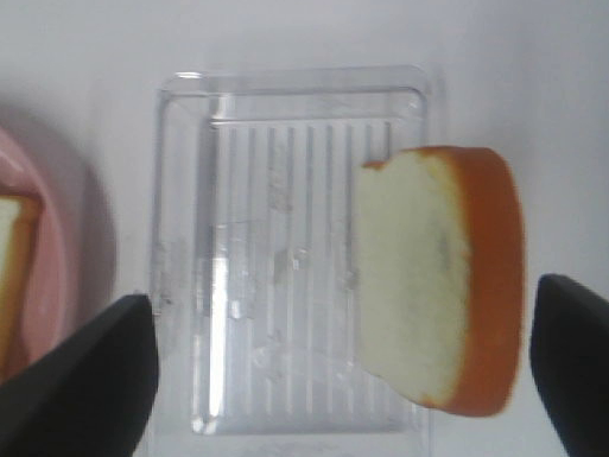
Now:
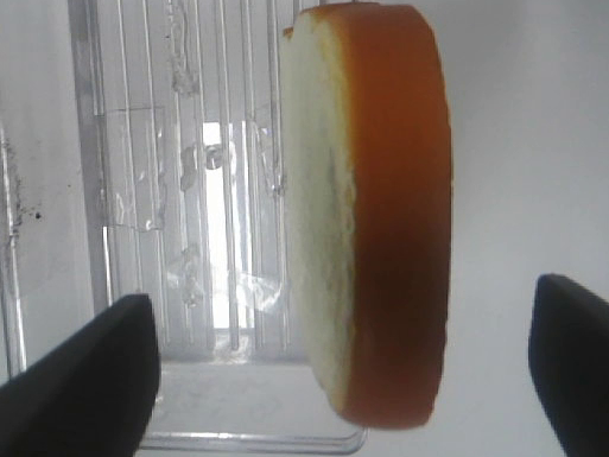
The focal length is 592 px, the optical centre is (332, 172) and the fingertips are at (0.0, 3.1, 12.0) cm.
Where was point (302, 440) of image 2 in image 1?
out of view
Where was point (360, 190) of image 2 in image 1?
[474, 249]
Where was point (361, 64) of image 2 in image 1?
[471, 175]
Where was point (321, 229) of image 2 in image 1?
[427, 286]
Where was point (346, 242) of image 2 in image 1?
[459, 285]
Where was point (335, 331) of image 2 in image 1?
[445, 347]
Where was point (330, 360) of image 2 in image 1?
[438, 370]
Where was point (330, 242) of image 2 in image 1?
[439, 291]
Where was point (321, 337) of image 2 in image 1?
[426, 360]
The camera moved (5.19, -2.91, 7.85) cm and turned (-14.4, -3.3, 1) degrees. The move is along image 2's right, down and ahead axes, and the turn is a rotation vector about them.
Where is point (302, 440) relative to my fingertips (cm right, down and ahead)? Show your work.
Match in image 1: out of view, so can't triangulate
Depth ≈ 26.7 cm
Right of the camera = (x - centre x) * depth / focal length = (302 - 332) * 26.7 / 592 = -1.4 cm
Down from the camera = (y - centre y) * depth / focal length = (440 - 172) * 26.7 / 592 = 12.1 cm
Offset = (right, down, depth) - fingertips = (-1.4, 12.1, 26.7) - (0.0, 3.1, 12.0) = (-1.4, 9.0, 14.7) cm
Between the fingers? no
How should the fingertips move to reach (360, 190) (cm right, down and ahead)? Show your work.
Match in image 1: (474, 249)
Lens distortion: small
With the camera's turn undone = (474, 249) rotated by (14.4, 3.3, -1) degrees = (511, 97)
Disparity in x = 511 - 360 = 151 px
Pixels from centre = 511 - 332 = 179 px
Depth = (focal length * move right - pixels from centre * move ahead) / disparity = (592 * 5.19 - 179 * 7.85) / 151 = (3072.48 - 1405.15) / 151 = 1667.33 / 151 = 11.0 cm
Right of the camera = (x - centre x) * depth / focal length = (360 - 332) * 11.0 / 592 = 0.5 cm
Down from the camera = (y - centre y) * depth / focal length = (190 - 172) * 11.0 / 592 = 0.3 cm
Offset = (right, down, depth) - fingertips = (0.5, 0.3, 11.0) - (0.0, 3.1, 12.0) = (0.5, -2.8, -1.0) cm
Between the fingers? no
